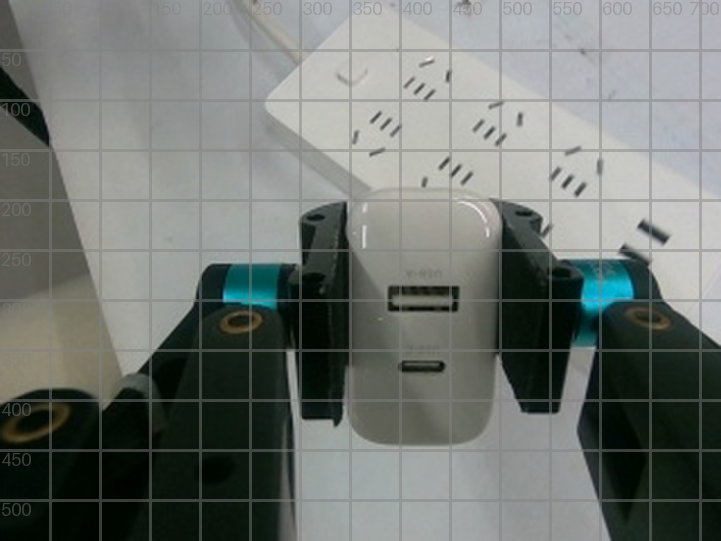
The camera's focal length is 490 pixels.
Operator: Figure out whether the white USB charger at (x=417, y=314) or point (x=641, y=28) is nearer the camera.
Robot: the white USB charger at (x=417, y=314)
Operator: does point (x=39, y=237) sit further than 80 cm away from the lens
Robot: yes
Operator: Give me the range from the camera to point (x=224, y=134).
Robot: approximately 28 cm
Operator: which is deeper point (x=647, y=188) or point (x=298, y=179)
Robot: point (x=298, y=179)
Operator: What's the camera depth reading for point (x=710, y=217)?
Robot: approximately 20 cm
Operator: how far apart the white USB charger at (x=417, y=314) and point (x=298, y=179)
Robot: approximately 19 cm
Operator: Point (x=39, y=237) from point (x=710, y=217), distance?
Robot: approximately 117 cm
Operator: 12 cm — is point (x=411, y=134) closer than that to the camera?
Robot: no
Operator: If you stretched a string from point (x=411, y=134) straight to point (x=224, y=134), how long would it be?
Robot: approximately 12 cm
